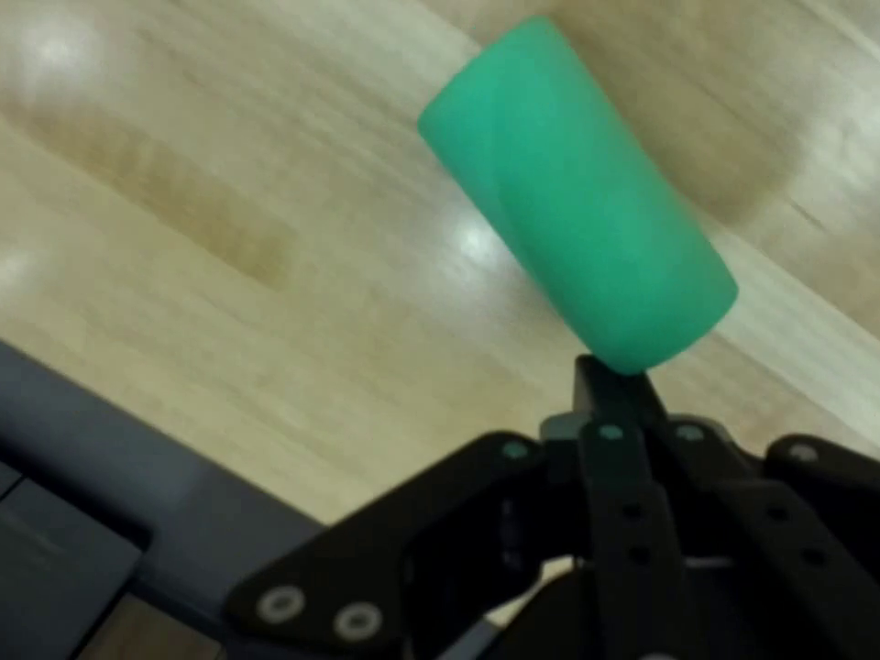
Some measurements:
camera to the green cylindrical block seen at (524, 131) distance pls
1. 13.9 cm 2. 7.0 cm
1
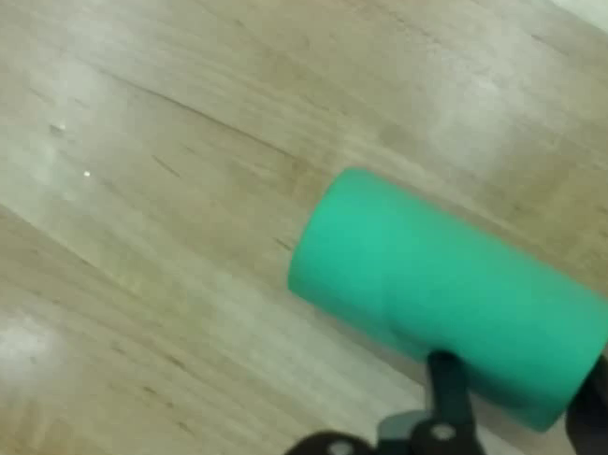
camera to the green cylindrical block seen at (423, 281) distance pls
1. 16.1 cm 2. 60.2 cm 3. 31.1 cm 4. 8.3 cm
1
